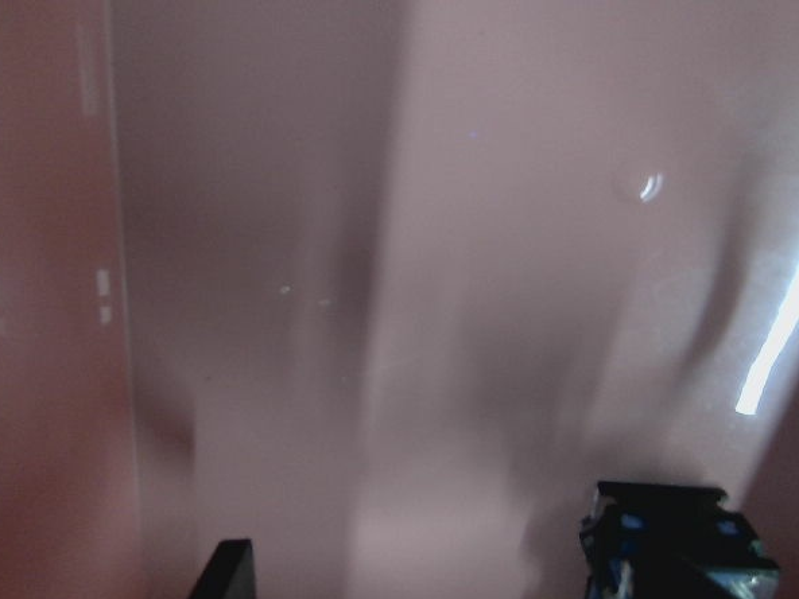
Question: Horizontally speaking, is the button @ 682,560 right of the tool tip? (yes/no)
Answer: Yes

